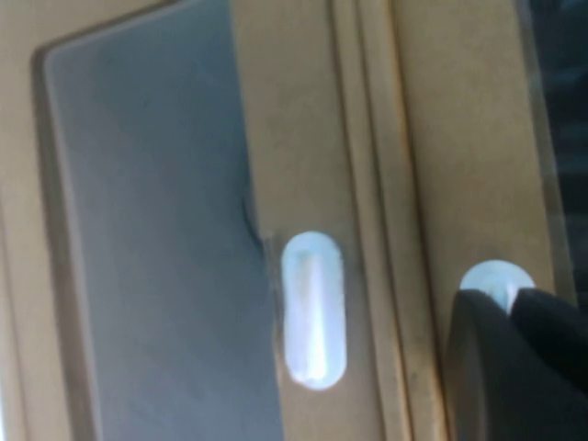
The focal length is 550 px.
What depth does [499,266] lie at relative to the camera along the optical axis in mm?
118

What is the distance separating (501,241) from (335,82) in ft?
0.17

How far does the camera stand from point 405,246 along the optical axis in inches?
4.97

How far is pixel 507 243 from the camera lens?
119mm

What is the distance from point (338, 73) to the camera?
12.9cm

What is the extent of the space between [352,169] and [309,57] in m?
0.03

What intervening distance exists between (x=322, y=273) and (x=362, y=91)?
0.04 metres

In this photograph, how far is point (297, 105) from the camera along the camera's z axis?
0.13 meters

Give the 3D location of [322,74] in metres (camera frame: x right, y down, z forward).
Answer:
(0.008, -0.036, 0.130)

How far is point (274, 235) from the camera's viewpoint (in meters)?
0.14

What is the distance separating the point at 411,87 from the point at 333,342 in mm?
61

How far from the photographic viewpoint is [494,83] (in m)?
0.12

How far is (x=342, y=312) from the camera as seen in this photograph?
0.433 feet

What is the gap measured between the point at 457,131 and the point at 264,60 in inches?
1.93

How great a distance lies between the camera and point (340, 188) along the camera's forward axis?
0.13 meters

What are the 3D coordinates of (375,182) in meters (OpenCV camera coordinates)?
(0.020, -0.010, 0.128)

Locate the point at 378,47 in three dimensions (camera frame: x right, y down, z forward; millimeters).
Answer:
(21, -40, 125)

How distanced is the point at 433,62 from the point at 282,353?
0.252 feet
